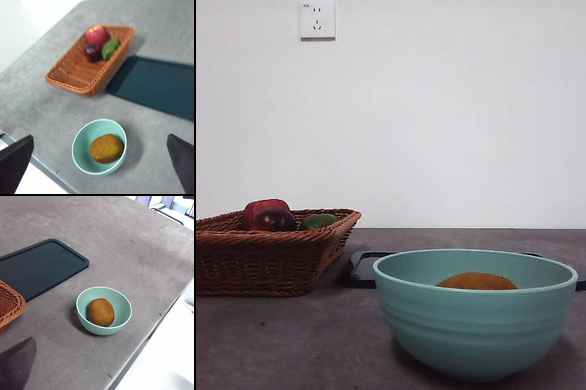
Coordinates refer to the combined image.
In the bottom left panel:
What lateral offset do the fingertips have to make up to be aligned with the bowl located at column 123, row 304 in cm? 1 right
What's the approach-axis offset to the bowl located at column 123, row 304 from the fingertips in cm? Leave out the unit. 35
